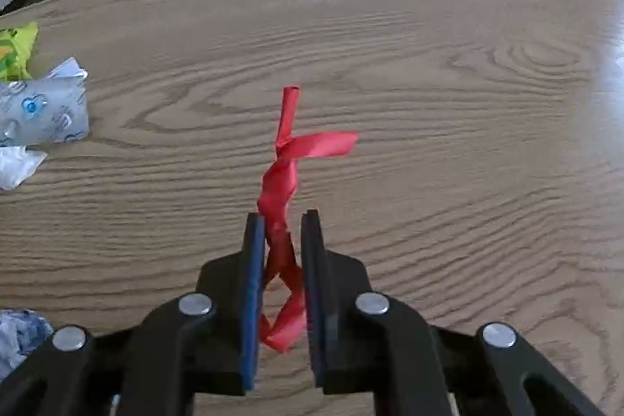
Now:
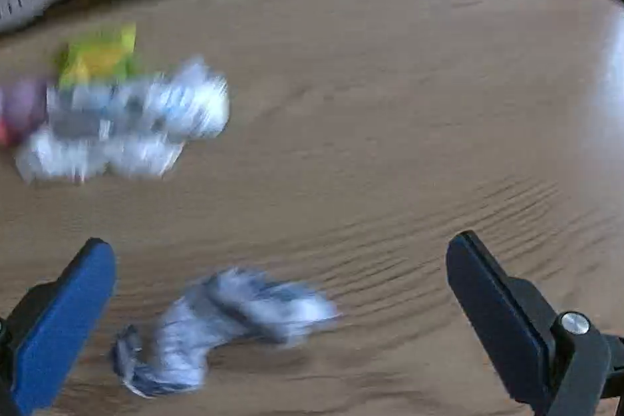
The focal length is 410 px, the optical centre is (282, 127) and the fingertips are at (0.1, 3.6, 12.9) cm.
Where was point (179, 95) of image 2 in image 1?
[36, 98]
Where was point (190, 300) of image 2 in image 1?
out of view
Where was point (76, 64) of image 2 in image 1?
out of view
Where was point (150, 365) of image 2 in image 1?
out of view
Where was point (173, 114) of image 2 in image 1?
[30, 117]
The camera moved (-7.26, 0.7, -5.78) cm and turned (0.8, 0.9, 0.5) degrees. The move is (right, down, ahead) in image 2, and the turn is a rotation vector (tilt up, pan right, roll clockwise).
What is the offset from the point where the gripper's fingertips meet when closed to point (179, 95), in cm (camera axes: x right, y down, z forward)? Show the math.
Same point in image 1: (36, 98)
Lens distortion: too large to triangulate
Estimated depth ≈ 25.5 cm
Right of the camera ≈ -6.6 cm
Down from the camera ≈ -2.0 cm
From the fingertips = (right, down, depth) − fingertips = (-6.6, -2.0, 25.5) − (0.1, 3.6, 12.9) = (-6.7, -5.6, 12.6) cm
If I closed now, would that point be between the fingertips? no
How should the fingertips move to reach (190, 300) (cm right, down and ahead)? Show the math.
Same point in image 1: out of view, so can't triangulate
Estimated depth ≈ 15.8 cm
Right of the camera ≈ -3.9 cm
Down from the camera ≈ 7.3 cm
From the fingertips = (right, down, depth) − fingertips = (-3.9, 7.3, 15.8) − (0.1, 3.6, 12.9) = (-4.0, 3.7, 2.9) cm
If I closed now, would that point be between the fingertips? no
